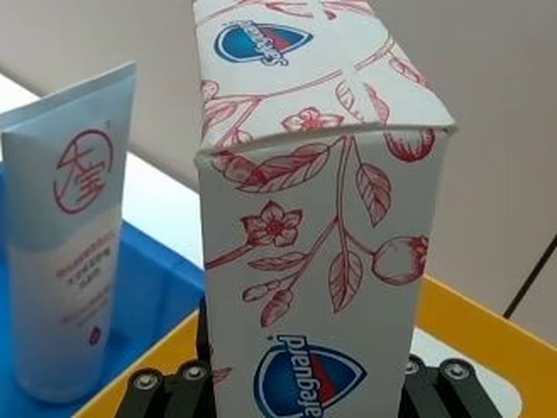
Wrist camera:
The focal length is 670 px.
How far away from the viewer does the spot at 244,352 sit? 11.9cm
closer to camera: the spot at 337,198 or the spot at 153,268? The spot at 337,198
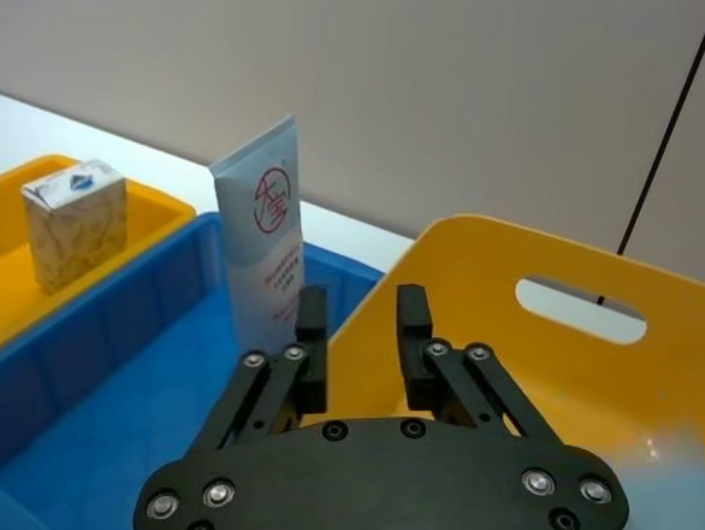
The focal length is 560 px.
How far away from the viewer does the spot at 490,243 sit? 31.5cm
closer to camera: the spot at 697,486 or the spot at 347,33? The spot at 697,486
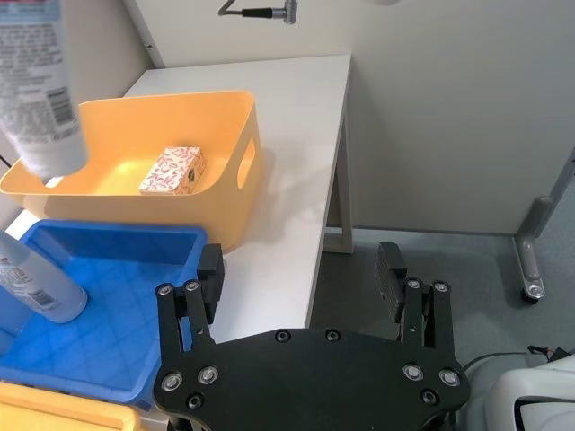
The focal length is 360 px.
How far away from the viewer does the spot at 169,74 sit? 83.2cm
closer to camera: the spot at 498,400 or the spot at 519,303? The spot at 498,400
